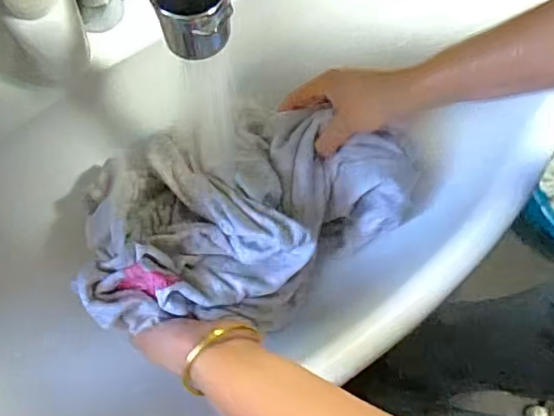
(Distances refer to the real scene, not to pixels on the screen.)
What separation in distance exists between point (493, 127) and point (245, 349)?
345 millimetres

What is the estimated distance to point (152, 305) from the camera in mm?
426

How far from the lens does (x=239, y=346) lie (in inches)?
15.57

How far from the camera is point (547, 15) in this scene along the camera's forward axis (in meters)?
0.42

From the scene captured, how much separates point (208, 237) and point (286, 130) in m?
0.14

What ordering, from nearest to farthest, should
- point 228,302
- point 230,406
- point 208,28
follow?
1. point 208,28
2. point 230,406
3. point 228,302

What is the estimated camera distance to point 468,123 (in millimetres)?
578

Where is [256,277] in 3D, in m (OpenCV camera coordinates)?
(-0.019, 0.059, 0.464)

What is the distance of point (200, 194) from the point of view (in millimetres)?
474

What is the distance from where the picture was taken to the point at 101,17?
466 mm

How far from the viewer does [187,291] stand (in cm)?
42.9

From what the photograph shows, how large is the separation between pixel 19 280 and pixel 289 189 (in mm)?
286

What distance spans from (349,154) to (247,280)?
0.16m

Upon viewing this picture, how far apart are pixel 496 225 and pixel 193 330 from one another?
0.29 meters

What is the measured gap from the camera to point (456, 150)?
0.57 metres

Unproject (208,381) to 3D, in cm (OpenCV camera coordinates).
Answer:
(-4.8, 11.7, 36.5)

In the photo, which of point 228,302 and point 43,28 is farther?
point 228,302

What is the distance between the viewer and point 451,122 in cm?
58.0

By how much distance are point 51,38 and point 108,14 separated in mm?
87

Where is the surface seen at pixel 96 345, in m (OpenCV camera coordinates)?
(-0.185, 0.141, 0.532)

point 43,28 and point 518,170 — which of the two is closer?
point 43,28

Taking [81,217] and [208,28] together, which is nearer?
[208,28]

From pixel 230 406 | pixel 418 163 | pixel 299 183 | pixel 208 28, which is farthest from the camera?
pixel 418 163
